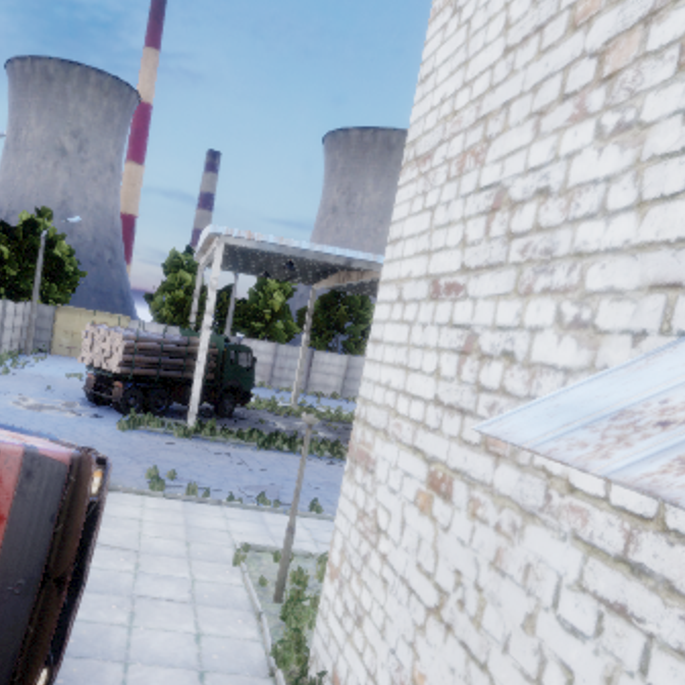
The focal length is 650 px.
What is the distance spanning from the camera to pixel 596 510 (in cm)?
421

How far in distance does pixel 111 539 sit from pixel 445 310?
8.68 m

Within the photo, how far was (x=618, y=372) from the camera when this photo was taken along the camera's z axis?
2368 mm

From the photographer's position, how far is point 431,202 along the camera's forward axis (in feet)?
25.2

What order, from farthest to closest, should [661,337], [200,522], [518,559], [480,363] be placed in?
1. [200,522]
2. [480,363]
3. [518,559]
4. [661,337]

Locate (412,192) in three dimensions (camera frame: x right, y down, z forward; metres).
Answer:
(0.76, -1.77, 8.31)

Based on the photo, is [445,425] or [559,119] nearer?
[559,119]

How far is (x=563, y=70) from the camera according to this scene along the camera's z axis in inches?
220

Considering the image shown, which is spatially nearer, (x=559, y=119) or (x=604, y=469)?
(x=604, y=469)

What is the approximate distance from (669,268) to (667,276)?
1.8 inches

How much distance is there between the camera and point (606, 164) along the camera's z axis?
483 centimetres

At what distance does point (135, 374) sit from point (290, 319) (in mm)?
30874

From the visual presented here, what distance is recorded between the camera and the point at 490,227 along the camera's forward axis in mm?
6225

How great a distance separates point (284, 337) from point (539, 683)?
5207 centimetres

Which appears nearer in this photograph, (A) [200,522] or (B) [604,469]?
(B) [604,469]

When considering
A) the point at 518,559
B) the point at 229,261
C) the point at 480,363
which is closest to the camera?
the point at 518,559

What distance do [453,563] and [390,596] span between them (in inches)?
53.8

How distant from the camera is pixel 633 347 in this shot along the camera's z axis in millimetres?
4216

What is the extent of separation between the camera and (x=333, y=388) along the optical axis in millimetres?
54626

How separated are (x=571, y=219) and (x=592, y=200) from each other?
0.69ft

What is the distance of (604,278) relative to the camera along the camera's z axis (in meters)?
4.60

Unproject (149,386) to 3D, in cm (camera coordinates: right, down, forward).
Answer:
(-853, 195, 2748)

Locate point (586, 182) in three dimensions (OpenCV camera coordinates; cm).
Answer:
(161, -108, 500)
